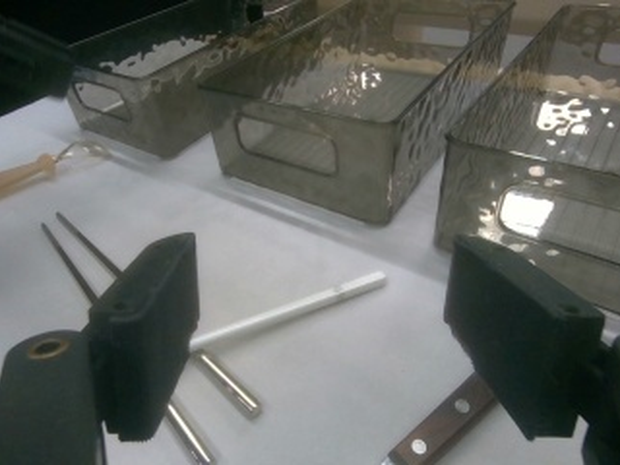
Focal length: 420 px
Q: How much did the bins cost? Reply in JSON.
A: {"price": null, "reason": "The photo can't show what the bins cost."}
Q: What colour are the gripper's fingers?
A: The gripper's fingers are black or very dark grey.
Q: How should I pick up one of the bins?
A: Hold it by the cut-out handle and keep it level so nothing inside spills.
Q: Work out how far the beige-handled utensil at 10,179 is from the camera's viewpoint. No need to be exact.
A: 0.35 m
